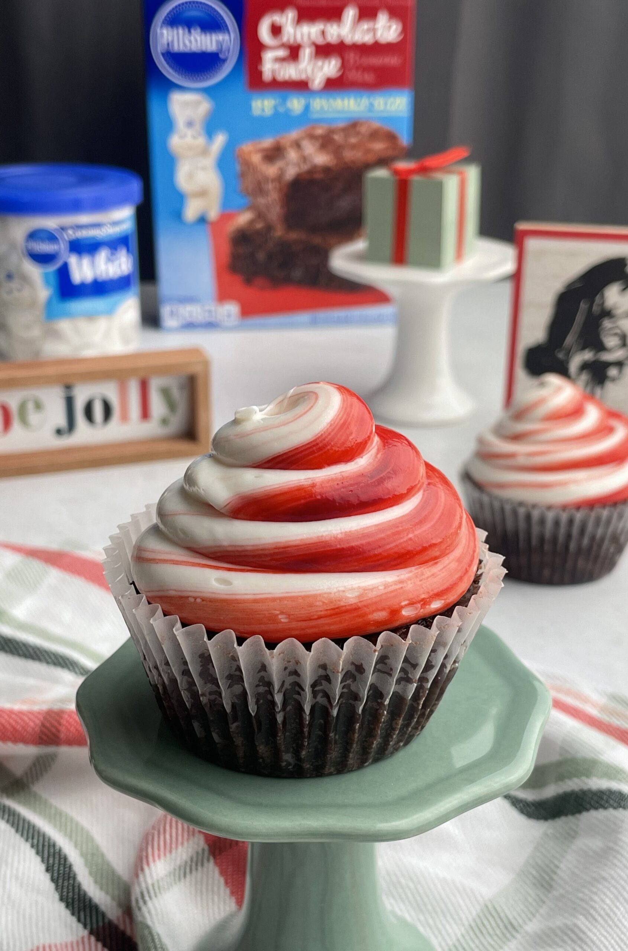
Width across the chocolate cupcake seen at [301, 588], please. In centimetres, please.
Approx. 7.1 centimetres
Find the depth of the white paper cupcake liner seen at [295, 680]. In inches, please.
Approx. 11.8 inches
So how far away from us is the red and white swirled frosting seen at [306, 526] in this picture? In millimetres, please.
Approx. 297 millimetres
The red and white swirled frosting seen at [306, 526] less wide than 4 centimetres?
No
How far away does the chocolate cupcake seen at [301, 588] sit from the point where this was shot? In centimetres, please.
Approx. 29.4 centimetres
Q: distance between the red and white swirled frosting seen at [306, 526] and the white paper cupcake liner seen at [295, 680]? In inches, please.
Approx. 1.1 inches
